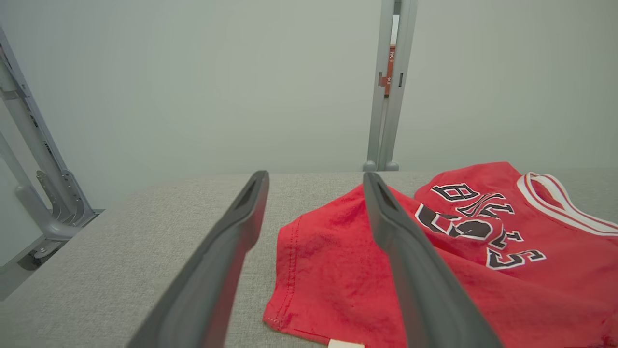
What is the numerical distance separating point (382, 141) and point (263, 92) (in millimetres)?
374

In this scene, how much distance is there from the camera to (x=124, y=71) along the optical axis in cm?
62.1

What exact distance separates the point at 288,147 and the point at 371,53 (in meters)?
0.343

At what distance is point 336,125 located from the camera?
69.4 cm

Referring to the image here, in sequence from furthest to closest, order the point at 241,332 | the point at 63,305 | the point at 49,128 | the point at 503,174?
the point at 49,128
the point at 503,174
the point at 63,305
the point at 241,332

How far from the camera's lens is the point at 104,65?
24.14 inches

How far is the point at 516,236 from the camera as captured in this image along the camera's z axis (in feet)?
0.853

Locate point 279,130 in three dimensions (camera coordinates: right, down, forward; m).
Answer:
(-0.088, -0.101, 0.699)

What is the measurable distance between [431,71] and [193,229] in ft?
2.137

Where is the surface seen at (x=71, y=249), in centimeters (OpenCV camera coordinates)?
(-30.2, 10.8, 28.4)

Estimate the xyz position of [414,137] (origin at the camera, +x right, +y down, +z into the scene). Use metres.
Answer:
(0.310, -0.080, 0.699)

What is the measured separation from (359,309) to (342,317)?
1.6 cm

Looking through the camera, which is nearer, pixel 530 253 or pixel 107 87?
pixel 530 253

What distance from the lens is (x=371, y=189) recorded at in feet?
0.315

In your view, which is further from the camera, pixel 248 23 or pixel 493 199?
pixel 248 23

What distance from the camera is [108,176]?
0.769 m

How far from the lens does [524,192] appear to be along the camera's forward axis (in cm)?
32.1

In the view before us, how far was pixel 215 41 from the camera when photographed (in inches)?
23.34

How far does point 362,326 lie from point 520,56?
0.767m

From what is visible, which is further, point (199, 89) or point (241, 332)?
point (199, 89)

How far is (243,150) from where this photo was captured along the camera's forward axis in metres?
0.730

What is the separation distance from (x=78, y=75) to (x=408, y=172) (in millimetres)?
877

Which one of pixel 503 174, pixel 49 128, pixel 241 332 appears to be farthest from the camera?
pixel 49 128
